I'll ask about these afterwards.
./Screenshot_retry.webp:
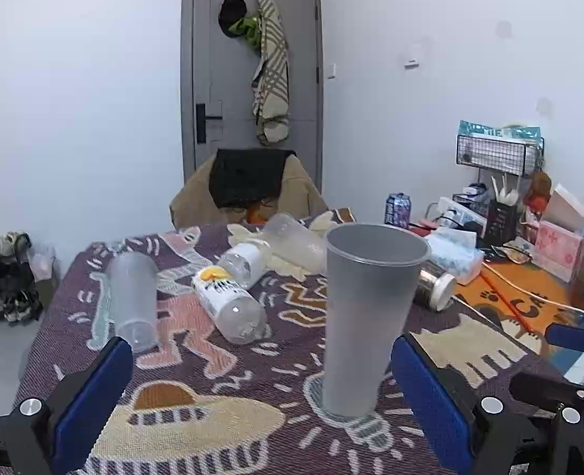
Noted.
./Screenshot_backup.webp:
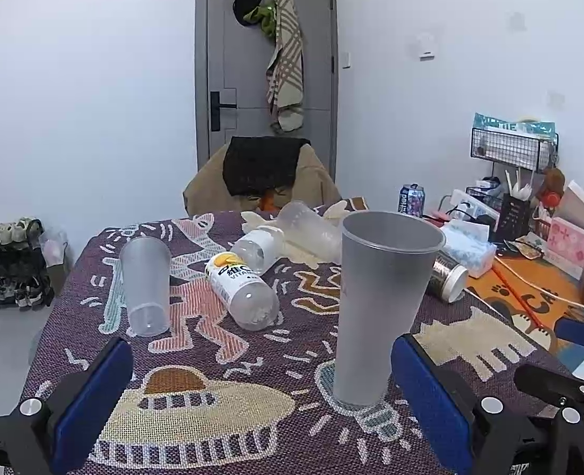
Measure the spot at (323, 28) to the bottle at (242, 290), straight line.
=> approx. 198.2 centimetres
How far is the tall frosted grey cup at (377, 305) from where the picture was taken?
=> approx. 24.2 centimetres
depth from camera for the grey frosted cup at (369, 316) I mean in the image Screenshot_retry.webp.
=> approx. 23.9 centimetres
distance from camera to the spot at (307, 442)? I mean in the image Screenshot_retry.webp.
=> approx. 26.5 centimetres
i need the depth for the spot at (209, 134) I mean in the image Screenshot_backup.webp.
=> approx. 178.9 centimetres
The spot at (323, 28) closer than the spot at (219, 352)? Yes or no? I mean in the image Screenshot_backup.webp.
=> no
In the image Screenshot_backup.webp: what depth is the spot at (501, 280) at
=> approx. 56.4 centimetres
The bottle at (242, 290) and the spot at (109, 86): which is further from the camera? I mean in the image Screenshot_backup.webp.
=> the spot at (109, 86)
